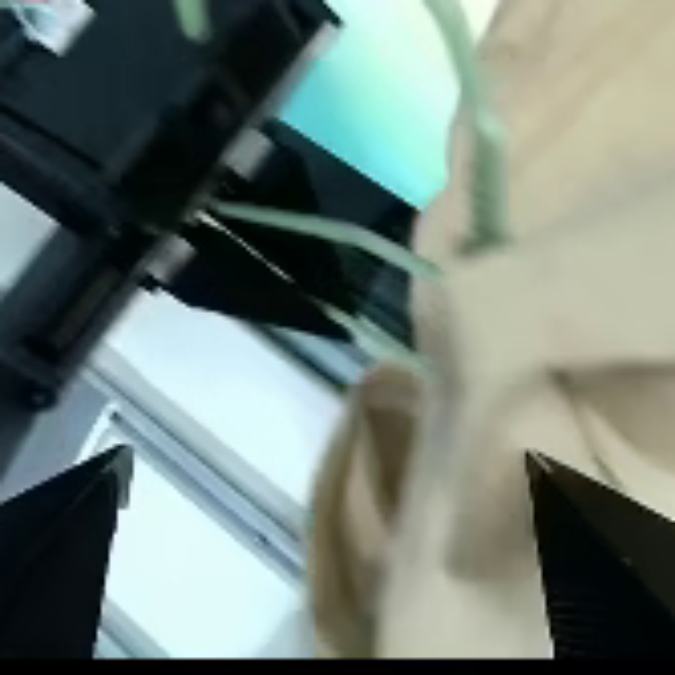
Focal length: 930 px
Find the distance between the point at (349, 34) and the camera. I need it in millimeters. Depth: 478 mm.
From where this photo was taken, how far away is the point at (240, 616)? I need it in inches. Around 21.3 in.
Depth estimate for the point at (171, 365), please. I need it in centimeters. I'd estimate 55.1 cm.
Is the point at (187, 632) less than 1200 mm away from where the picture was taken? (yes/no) Yes.
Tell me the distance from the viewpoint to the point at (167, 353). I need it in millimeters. It's about 552 mm away.
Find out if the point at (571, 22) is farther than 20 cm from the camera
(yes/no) Yes.
